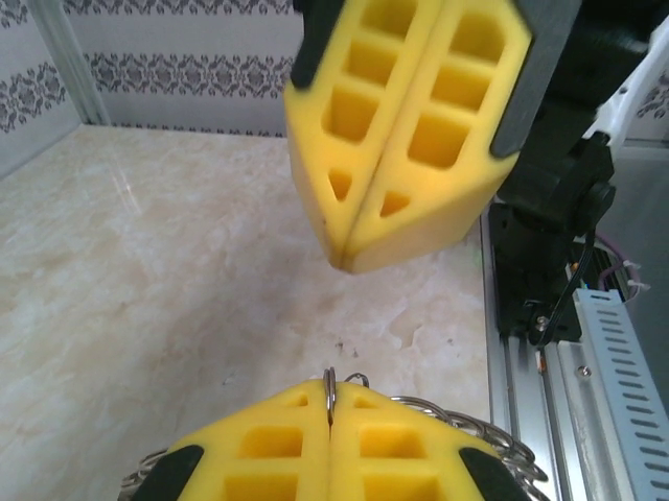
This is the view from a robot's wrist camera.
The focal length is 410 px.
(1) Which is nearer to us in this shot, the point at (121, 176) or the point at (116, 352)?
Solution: the point at (116, 352)
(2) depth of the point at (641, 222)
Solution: 47.9 centimeters
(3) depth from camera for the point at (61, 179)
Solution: 61.8 centimeters
